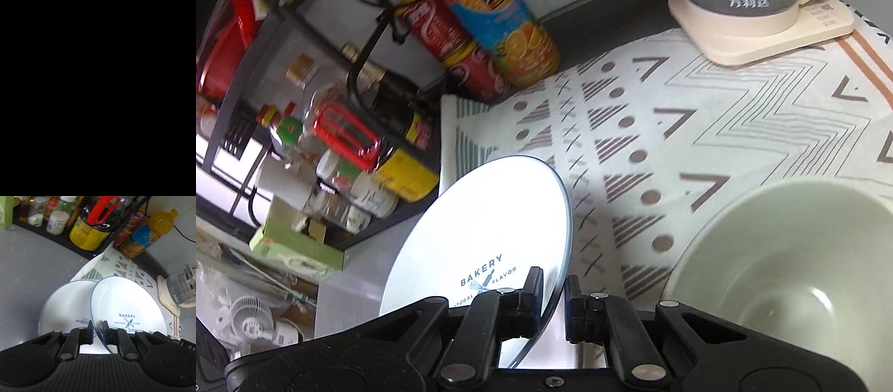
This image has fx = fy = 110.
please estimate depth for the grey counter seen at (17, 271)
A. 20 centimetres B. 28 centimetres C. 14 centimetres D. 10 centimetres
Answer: A
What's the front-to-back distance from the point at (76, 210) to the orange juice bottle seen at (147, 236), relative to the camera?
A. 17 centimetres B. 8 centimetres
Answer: B
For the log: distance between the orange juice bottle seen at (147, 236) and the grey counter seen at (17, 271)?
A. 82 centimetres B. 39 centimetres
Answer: B
